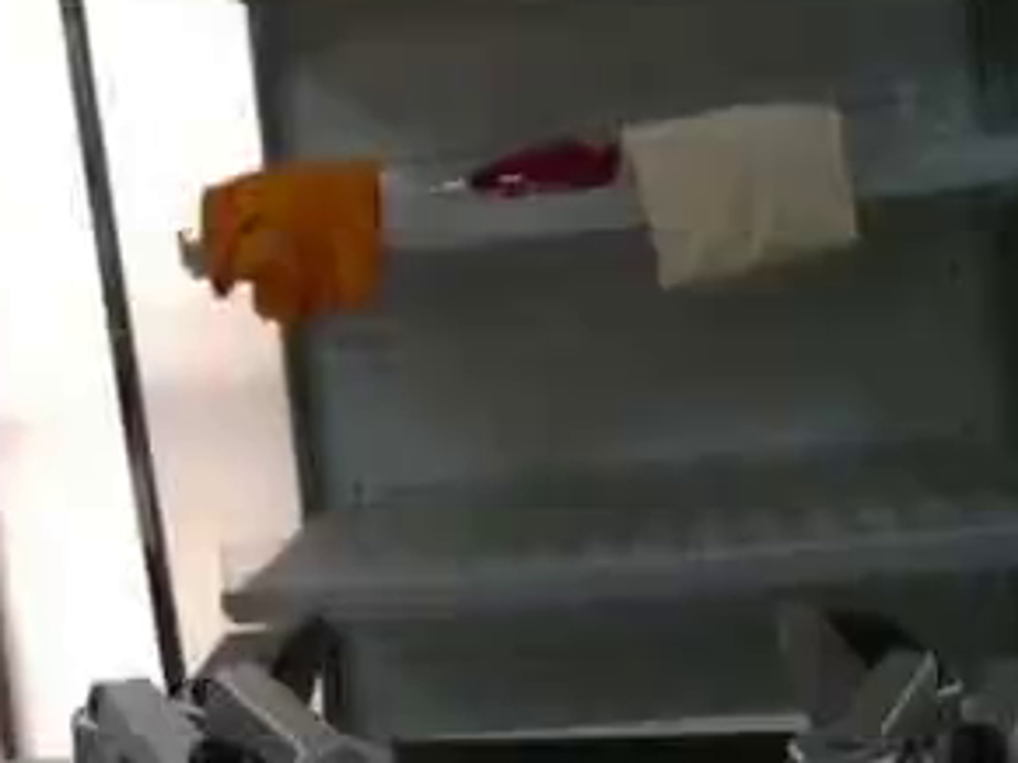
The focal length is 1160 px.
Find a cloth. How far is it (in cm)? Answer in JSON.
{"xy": [739, 173], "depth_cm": 110.0}
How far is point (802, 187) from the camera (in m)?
1.09
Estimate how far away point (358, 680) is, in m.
1.57
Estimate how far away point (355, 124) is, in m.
1.55
